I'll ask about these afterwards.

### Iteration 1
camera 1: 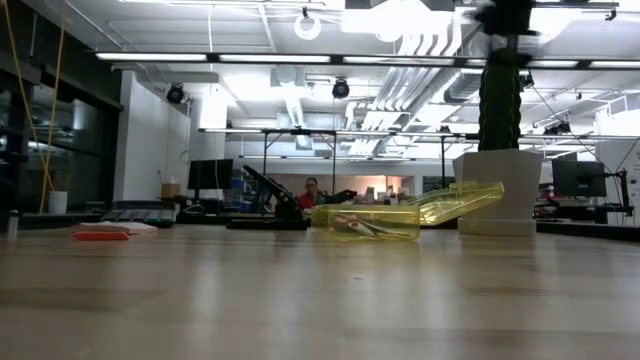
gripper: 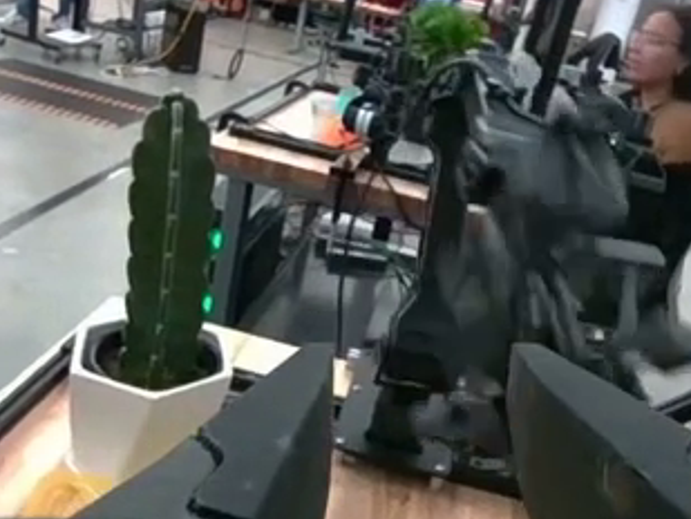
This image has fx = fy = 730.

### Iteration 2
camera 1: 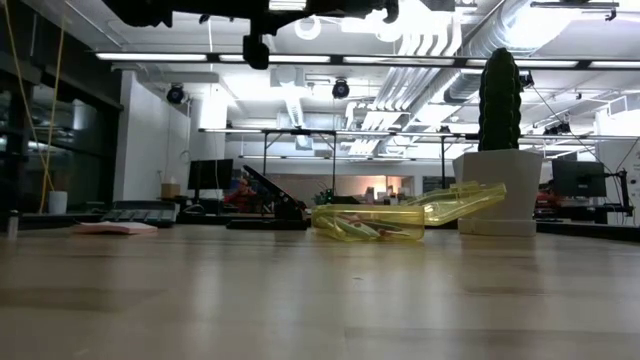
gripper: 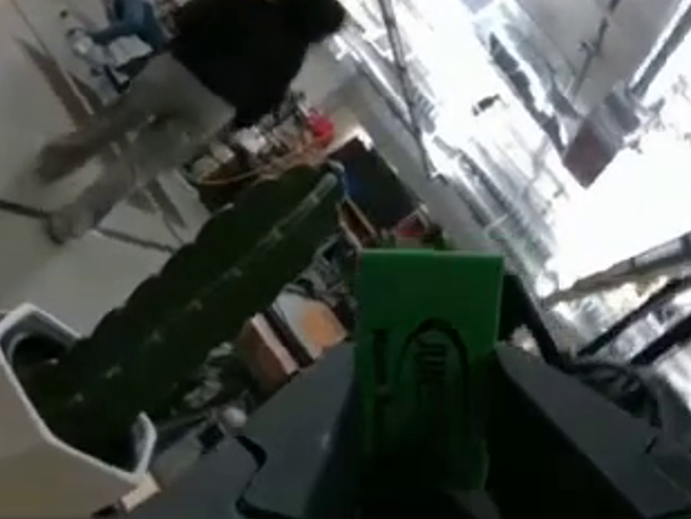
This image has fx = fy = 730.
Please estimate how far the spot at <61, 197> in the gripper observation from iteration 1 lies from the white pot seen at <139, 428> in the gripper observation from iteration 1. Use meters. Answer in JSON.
{"value_m": 3.10}

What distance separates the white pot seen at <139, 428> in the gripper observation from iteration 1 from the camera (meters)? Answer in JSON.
{"value_m": 0.58}

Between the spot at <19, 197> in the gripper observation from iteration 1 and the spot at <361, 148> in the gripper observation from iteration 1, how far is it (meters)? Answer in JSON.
{"value_m": 2.11}

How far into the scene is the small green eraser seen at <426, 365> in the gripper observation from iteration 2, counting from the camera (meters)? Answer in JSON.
{"value_m": 0.10}

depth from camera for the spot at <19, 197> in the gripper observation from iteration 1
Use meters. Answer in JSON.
{"value_m": 3.33}

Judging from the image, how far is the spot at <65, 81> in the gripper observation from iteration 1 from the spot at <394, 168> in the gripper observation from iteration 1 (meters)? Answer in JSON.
{"value_m": 4.15}

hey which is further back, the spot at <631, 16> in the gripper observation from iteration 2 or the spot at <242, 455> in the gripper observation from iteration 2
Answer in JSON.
{"value": "spot at <631, 16> in the gripper observation from iteration 2"}

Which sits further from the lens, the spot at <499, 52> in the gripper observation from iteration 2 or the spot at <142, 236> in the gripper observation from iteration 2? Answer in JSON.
{"value": "spot at <499, 52> in the gripper observation from iteration 2"}

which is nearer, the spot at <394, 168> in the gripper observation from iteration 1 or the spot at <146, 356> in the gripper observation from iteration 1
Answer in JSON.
{"value": "spot at <146, 356> in the gripper observation from iteration 1"}

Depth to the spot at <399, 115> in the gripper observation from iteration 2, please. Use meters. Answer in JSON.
{"value_m": 5.56}

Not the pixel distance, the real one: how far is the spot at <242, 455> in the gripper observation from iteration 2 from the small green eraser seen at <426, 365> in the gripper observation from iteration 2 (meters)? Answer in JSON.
{"value_m": 0.04}

